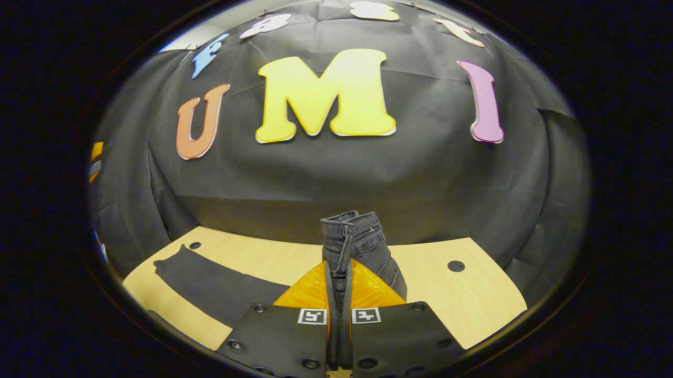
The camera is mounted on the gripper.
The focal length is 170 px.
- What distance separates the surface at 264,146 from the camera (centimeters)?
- 41.7 cm
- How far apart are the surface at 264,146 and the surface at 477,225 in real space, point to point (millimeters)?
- 778 mm
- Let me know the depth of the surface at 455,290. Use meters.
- 0.251 m
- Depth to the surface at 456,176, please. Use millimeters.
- 405 mm
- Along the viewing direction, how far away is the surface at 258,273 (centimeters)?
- 37.2 cm
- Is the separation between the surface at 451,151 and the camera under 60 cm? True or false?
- True
